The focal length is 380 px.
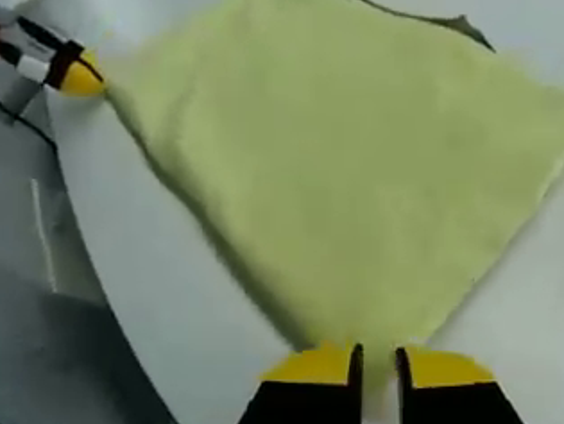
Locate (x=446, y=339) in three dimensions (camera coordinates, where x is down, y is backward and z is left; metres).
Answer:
(0.053, -0.136, -0.063)

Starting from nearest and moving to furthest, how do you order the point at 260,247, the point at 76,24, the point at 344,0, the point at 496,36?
the point at 260,247 → the point at 496,36 → the point at 344,0 → the point at 76,24

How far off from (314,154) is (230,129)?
6.8 cm

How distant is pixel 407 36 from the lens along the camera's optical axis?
24.0 centimetres

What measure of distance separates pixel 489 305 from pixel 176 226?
0.554 feet

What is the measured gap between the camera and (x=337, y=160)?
203 mm

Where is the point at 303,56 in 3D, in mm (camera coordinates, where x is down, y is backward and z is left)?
(-115, -266, -12)

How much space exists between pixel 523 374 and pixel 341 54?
22.9 centimetres

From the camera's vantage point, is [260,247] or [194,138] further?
[194,138]

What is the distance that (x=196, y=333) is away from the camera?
6.90 inches

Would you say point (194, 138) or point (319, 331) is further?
point (194, 138)

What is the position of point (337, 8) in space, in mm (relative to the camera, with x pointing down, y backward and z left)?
(-173, -288, -40)

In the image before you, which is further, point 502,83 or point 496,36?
point 496,36

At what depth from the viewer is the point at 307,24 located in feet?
0.936

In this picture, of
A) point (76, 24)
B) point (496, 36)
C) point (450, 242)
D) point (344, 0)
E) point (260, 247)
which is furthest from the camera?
point (76, 24)

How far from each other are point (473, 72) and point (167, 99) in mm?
234

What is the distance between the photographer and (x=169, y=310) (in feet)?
0.615

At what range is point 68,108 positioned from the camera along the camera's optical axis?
0.367m

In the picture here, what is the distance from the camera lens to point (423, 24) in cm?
24.3

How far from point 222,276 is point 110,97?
0.828ft

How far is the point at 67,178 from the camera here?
289mm

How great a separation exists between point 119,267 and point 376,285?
15.1 centimetres

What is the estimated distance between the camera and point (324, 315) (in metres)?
0.158
